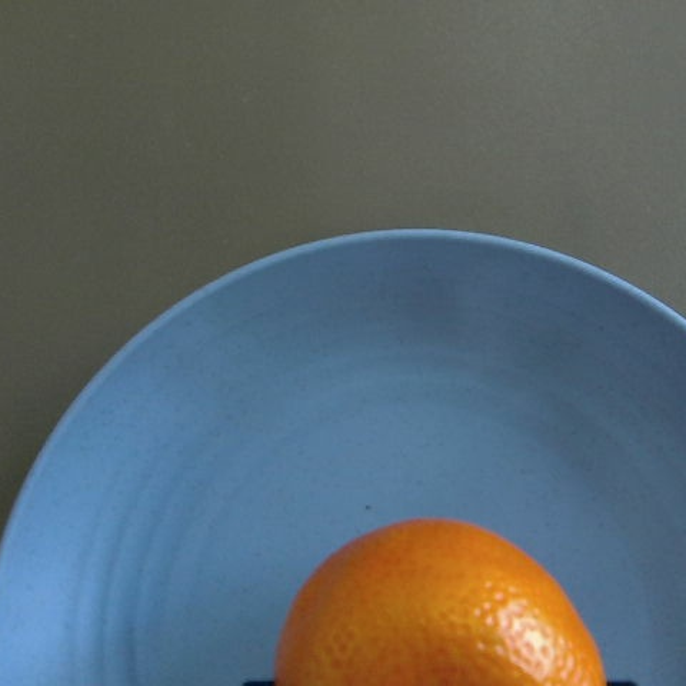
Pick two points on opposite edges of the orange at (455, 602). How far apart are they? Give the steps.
Real size ≈ 5.4 cm
Edge pixels: (293, 602), (569, 602)
Apparent size = 569 - 293 = 276 px
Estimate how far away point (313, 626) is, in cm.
12.3
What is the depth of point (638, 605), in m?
0.187
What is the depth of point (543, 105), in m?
0.218
